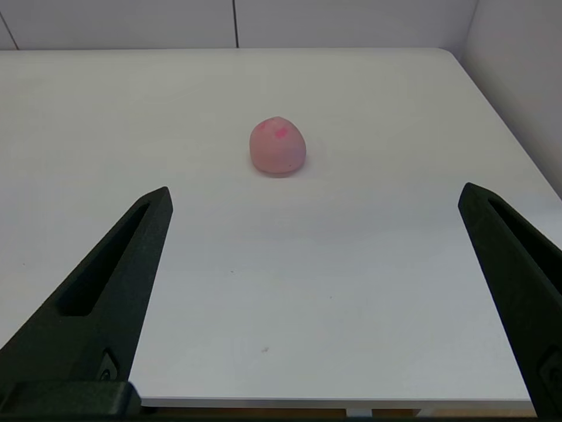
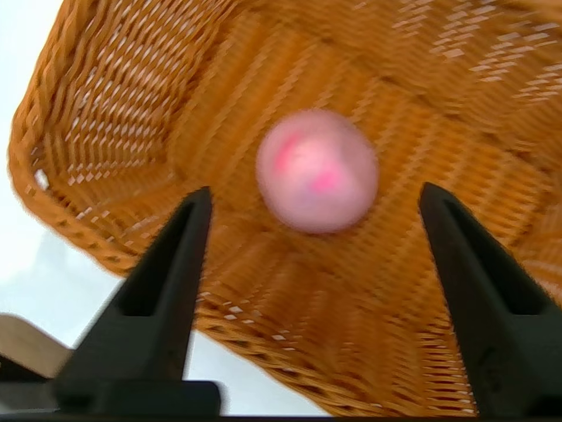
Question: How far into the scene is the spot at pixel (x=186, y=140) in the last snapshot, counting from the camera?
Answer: around 10.7 inches

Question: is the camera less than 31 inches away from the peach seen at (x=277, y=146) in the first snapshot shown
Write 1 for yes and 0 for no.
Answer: 1

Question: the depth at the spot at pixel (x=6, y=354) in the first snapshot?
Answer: around 2.6 inches

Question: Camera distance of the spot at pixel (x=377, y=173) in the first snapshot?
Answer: around 15.9 inches

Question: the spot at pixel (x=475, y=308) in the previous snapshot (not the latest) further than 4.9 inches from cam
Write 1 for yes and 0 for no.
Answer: 1

